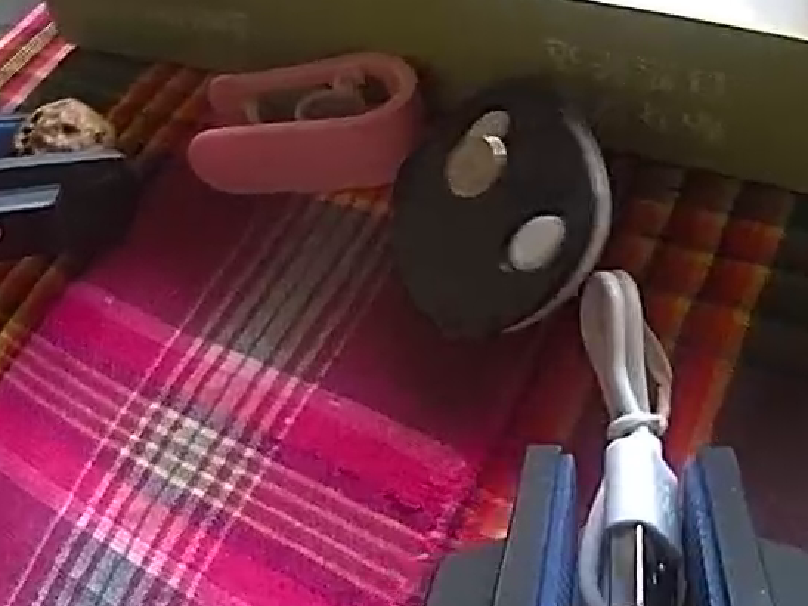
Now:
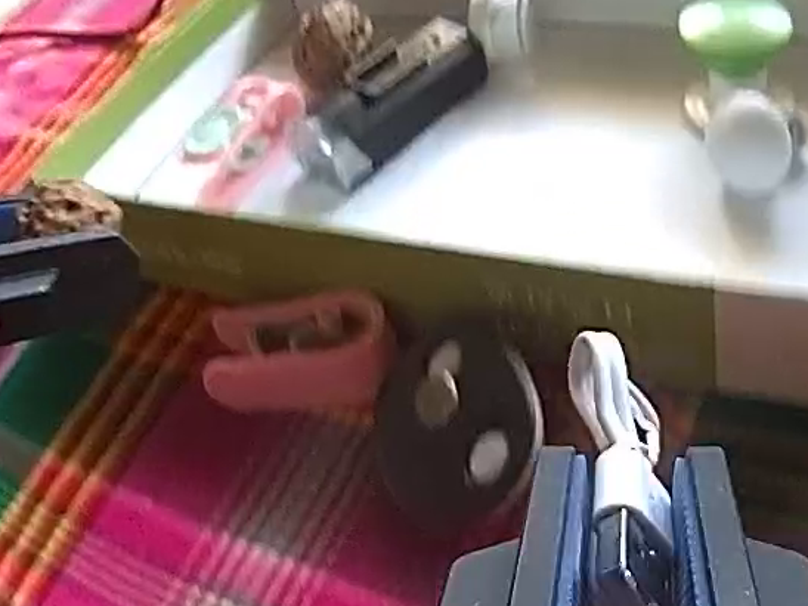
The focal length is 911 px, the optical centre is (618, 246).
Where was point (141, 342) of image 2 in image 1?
[125, 123]
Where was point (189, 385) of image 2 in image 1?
[172, 163]
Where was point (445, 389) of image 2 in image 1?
[488, 152]
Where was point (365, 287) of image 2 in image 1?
[395, 51]
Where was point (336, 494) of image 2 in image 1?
[338, 292]
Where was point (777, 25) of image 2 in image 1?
out of view
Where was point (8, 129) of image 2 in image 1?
out of view
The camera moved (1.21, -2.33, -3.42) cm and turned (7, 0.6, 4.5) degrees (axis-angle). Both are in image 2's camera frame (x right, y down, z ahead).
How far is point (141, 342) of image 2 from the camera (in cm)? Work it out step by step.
In image 1: (125, 123)
Lens distortion: too large to triangulate
Depth ≈ 22.8 cm
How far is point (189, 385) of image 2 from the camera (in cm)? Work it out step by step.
In image 1: (172, 163)
Lens distortion: too large to triangulate
Depth ≈ 21.5 cm
